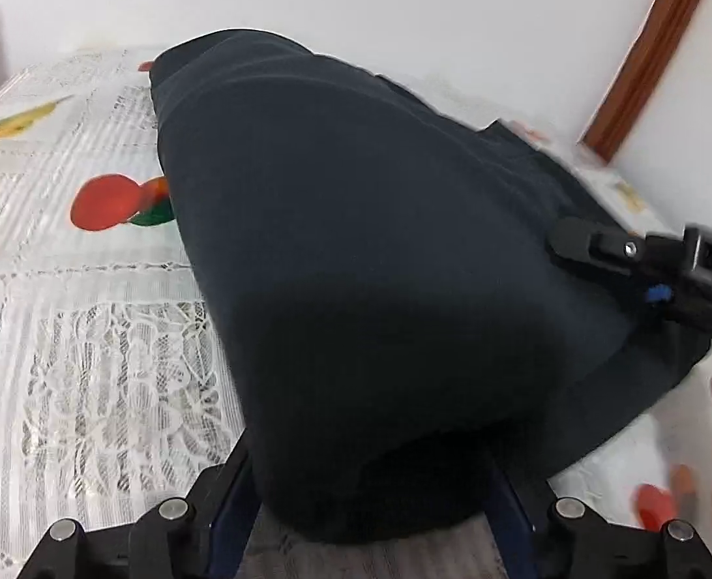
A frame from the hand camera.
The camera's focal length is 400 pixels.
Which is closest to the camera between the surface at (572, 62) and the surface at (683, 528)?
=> the surface at (683, 528)
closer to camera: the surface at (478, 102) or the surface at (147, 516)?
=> the surface at (147, 516)
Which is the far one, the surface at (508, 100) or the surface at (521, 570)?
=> the surface at (508, 100)
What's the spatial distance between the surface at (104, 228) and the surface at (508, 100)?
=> 67.1 cm
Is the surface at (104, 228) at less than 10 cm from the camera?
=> no
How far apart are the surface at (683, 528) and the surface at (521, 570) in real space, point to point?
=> 4.1 cm
